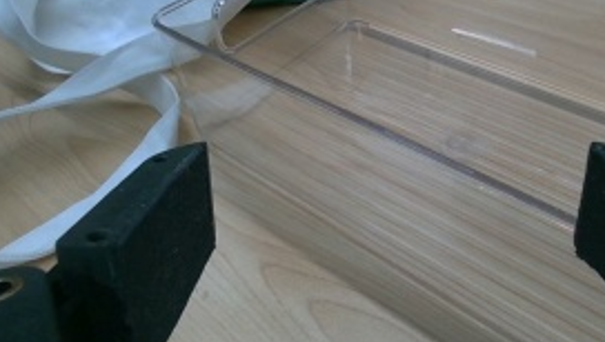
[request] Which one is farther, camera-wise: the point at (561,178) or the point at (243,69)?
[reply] the point at (561,178)
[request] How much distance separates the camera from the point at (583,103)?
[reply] roughly 10.4 inches
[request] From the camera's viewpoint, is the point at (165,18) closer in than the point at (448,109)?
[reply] yes
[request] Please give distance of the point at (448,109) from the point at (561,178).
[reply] roughly 2.9 inches
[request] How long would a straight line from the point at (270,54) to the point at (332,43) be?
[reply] roughly 1.7 inches
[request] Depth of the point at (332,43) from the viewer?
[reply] roughly 13.2 inches
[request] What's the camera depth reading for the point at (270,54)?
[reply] roughly 13.1 inches
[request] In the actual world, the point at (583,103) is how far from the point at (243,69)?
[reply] roughly 7.9 inches
